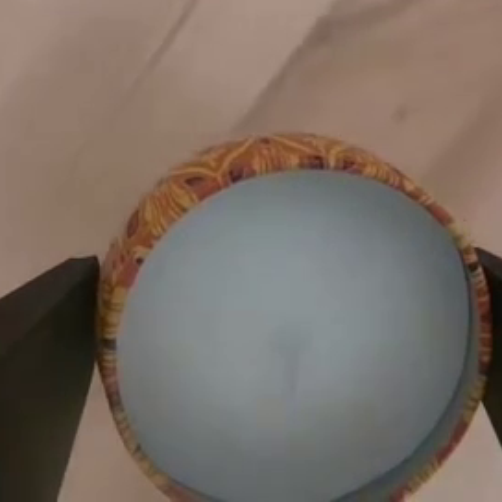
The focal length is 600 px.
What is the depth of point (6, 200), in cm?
14.4
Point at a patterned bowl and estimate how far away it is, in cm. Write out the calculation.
Position in the image: (286, 322)
Edges: (96, 317), (491, 317)
Size in pixels = 491 − 96 = 395 px
True size ≈ 6.0 cm
Depth = focal length × true size / size in pixels = 600 × 6.0 / 395 = 9.1 cm
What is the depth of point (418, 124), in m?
0.154
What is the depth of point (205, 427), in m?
0.088
